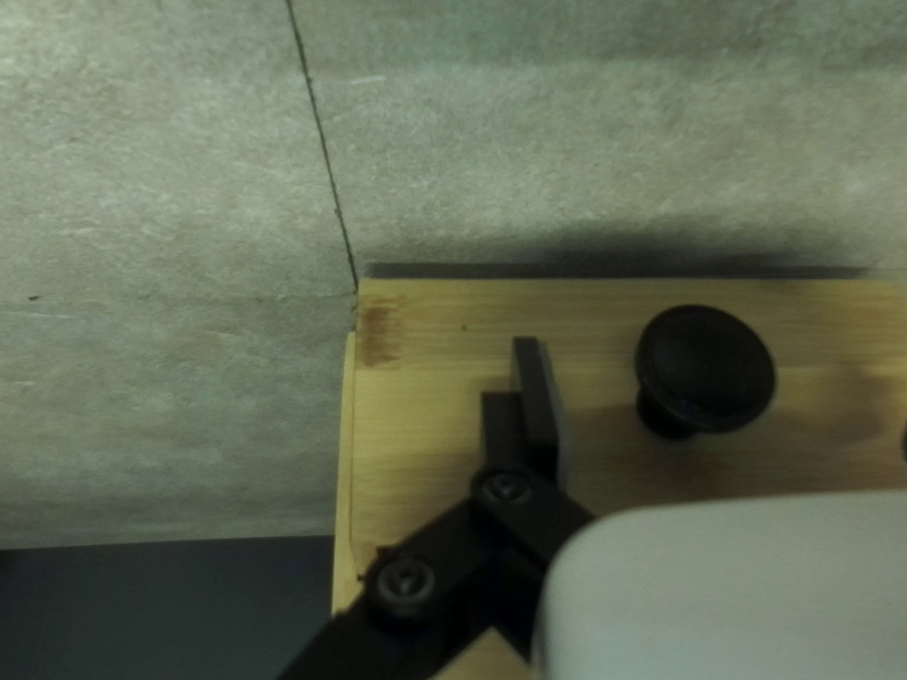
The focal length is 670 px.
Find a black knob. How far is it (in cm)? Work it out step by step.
Location: (703, 362)
Endpoints: (636, 373), (774, 368)
Size in pixels = sqrt((774 - 636)^2 + (373 - 368)^2) = 138 px
Real size: about 3.2 cm
Distance = focal length * real size / size in pixels = 670 * 3.2 / 138 = 15.5 cm
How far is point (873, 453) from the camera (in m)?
0.164
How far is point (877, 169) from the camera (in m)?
0.164
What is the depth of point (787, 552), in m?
0.074
